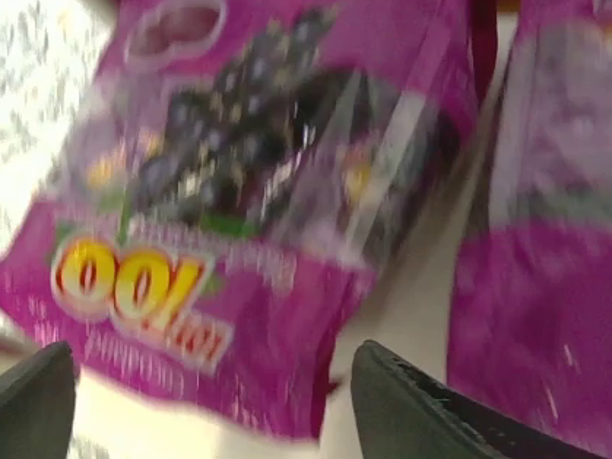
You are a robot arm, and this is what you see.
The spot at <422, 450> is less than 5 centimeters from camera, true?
No

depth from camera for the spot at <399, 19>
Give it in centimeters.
18.0 centimeters

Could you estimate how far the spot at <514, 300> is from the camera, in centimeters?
14.6 centimeters

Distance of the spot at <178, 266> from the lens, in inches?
7.2 inches

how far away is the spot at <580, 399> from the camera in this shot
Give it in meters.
0.135 meters

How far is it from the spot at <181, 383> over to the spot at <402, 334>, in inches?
3.1 inches

